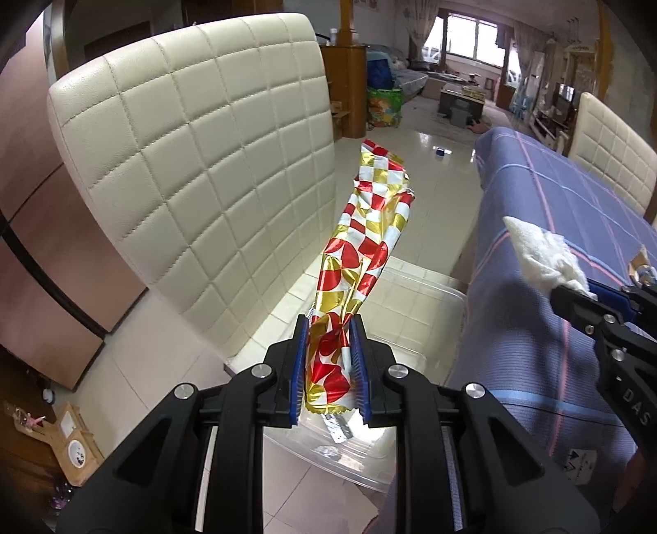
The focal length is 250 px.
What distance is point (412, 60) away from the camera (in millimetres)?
3940

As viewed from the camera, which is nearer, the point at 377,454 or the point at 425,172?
the point at 377,454

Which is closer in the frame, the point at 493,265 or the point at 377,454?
the point at 493,265

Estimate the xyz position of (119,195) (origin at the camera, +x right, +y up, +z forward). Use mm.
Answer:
(-190, 63, 167)

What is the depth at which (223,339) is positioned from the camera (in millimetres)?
381

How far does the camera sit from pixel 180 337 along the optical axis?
37.40 inches

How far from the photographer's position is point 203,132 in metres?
0.231

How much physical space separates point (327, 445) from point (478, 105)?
3.428 m

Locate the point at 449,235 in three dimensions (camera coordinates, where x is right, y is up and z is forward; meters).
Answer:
(0.669, 0.161, 1.278)

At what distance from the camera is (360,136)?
82.56 inches

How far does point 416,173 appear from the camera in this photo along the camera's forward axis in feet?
5.547

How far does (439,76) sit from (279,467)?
18.591 feet

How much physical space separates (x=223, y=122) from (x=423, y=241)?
1.183 m

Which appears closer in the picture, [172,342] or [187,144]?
[187,144]

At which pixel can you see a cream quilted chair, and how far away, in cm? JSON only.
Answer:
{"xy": [197, 156], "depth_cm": 23.6}

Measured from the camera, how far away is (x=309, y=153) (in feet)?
1.296

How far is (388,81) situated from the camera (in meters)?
2.053

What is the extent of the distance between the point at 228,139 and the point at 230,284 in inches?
8.03

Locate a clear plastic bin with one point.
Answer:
(415, 284)
